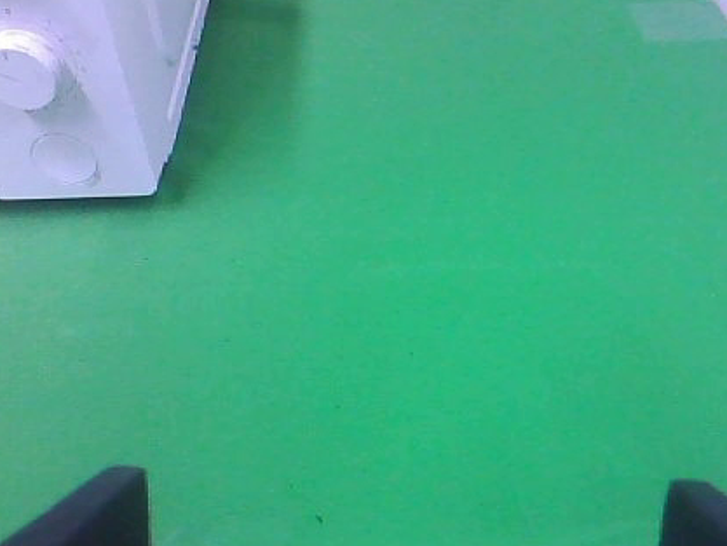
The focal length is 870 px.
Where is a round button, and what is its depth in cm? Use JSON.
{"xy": [20, 67], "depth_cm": 43.0}
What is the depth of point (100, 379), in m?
0.443
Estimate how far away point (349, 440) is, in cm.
41.9
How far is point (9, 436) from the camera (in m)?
0.421
